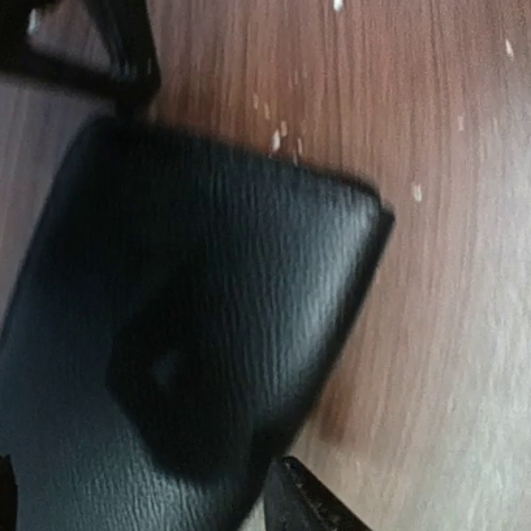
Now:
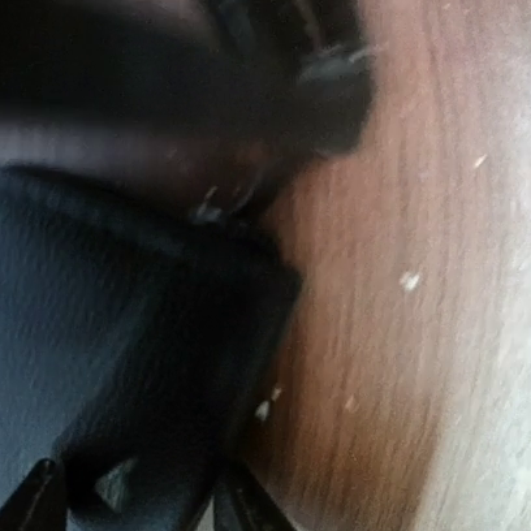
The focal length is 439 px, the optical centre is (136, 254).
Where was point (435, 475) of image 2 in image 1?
[439, 335]
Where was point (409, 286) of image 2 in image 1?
[417, 198]
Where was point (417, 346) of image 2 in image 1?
[422, 237]
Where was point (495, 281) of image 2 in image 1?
[471, 197]
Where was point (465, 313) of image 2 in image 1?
[453, 216]
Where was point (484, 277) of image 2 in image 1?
[464, 194]
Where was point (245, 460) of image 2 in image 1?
on the gripper
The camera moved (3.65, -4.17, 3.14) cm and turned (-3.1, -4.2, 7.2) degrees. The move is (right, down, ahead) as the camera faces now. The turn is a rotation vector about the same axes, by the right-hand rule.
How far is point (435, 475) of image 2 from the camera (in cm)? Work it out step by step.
Match in image 1: (439, 335)
Lens distortion: too large to triangulate
Estimated depth ≈ 7.2 cm
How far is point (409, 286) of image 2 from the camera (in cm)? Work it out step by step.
Match in image 1: (417, 198)
Lens distortion: too large to triangulate
Estimated depth ≈ 7.7 cm
